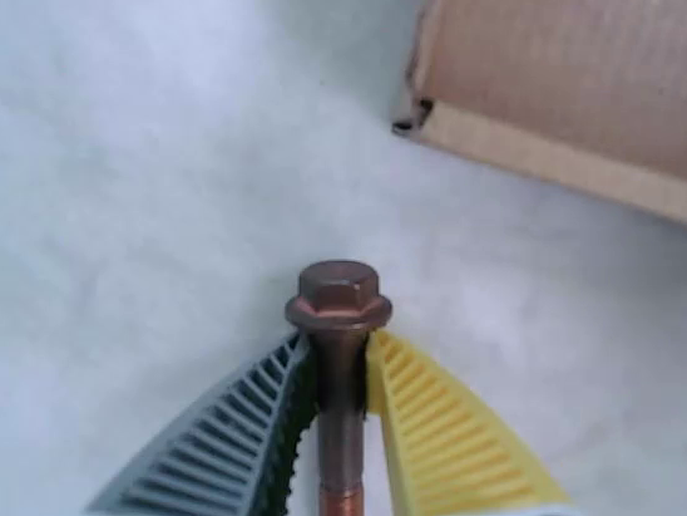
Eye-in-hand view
closer to viewer point (376, 451) vs the bolt at (339, 299): the bolt at (339, 299)
depth at point (466, 477): 82 mm
point (433, 49) z-depth: 119 mm
point (83, 414) distance to camera: 129 mm
distance point (376, 451) to the bolt at (339, 299): 44 mm
distance camera to point (131, 417): 129 mm
true distance point (131, 417) to point (83, 414): 10 mm
